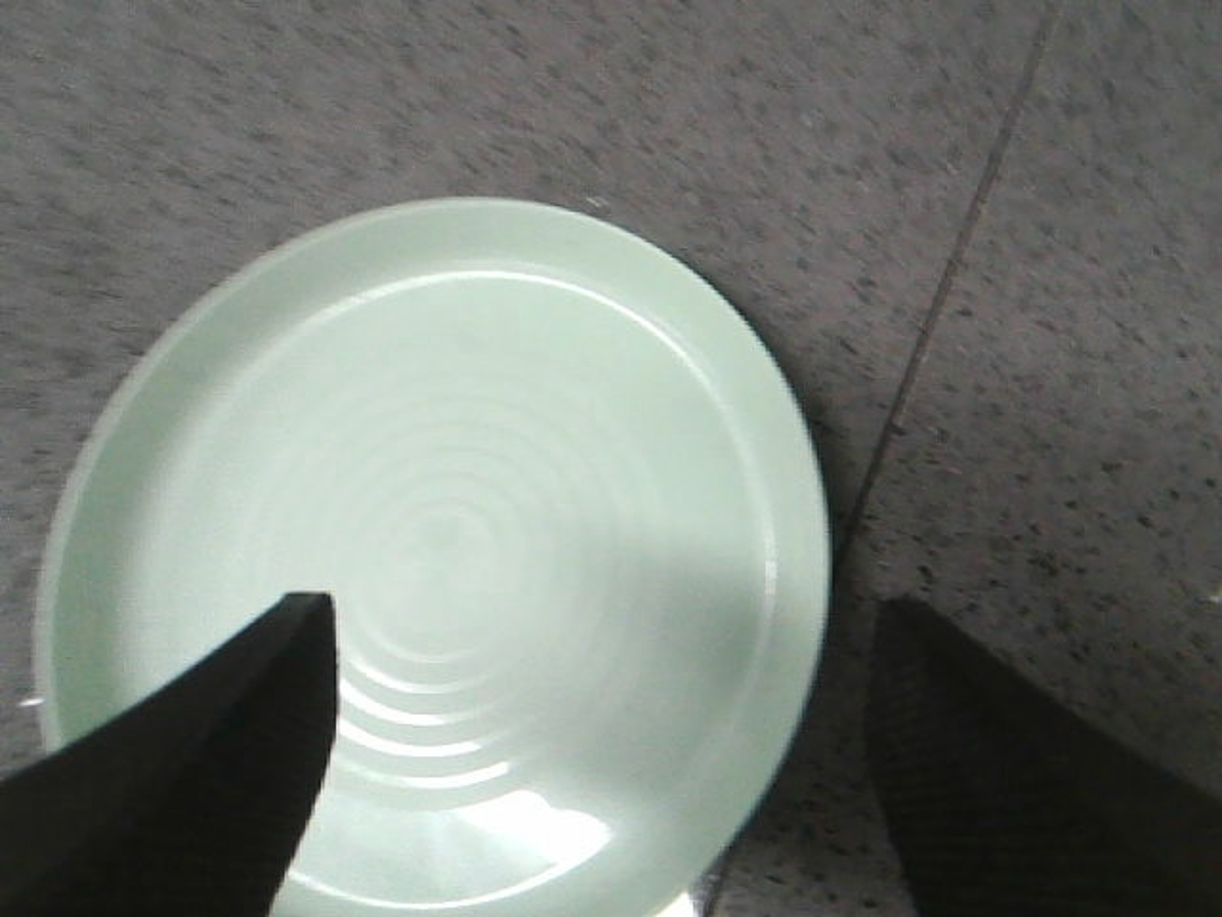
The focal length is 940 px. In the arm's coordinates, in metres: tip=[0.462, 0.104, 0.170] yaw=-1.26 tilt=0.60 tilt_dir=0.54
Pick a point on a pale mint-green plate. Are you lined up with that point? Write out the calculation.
Pale mint-green plate: pixel (482, 421)
Spot straight below the gripper: (667, 651)
Error right in the image ≈ -0.049 m
Error up in the image ≈ 0.058 m
Image right, in the arm's axes = (cos(yaw), sin(yaw)) = (cos(-1.26), sin(-1.26)) = (0.306, -0.952)
Image up, in the arm's axes = (-sin(yaw), cos(yaw)) = (0.952, 0.306)
Move = error right × image right + error up × image up = -0.049 × (0.306, -0.952) + 0.058 × (0.952, 0.306) = (0.040, 0.064) m
New position = tip + move = (0.462, 0.104) + (0.040, 0.064) = (0.502, 0.168) m
Distance to move = √(0.040² + 0.064²) = 0.075 m
Lined up (within 0.02 m)? 0.075 ≥ 0.02, so no
